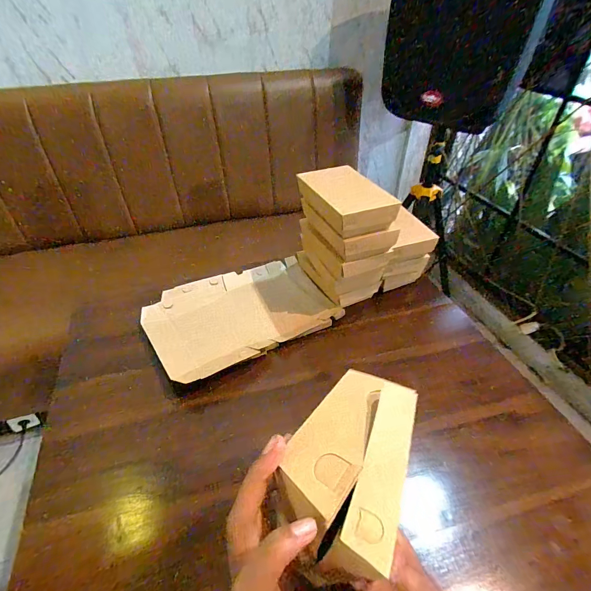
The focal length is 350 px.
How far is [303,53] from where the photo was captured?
4.536 ft

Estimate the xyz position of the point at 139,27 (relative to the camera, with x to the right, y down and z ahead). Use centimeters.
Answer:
(-53.3, -91.5, 120.0)

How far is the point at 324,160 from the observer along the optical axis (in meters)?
1.501

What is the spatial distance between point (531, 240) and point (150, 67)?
61.77 inches

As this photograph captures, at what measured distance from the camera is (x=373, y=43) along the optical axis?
140.0 cm

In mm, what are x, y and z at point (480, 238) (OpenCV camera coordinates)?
(892, -277, 1698)

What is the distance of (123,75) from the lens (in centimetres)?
125.7

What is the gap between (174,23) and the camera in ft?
3.961

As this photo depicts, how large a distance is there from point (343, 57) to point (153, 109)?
30.63 inches

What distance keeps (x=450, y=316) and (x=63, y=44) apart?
1460 millimetres

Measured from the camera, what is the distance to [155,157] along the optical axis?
1.249 metres

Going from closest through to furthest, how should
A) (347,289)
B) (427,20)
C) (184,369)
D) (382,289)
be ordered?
(184,369)
(347,289)
(382,289)
(427,20)

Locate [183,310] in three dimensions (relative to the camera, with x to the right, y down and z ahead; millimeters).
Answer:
(-231, 31, 724)

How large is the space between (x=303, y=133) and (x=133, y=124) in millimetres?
630

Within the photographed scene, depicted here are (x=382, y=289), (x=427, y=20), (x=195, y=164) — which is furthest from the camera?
(x=195, y=164)

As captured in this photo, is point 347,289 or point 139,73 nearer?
point 347,289

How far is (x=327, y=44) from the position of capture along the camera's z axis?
1.383 m

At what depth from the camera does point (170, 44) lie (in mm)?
1239

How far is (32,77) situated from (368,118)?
1275 millimetres

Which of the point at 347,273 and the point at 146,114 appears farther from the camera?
the point at 146,114

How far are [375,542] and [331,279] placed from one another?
52.2 cm

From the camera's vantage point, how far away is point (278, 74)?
4.207ft

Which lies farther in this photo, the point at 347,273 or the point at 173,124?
the point at 173,124
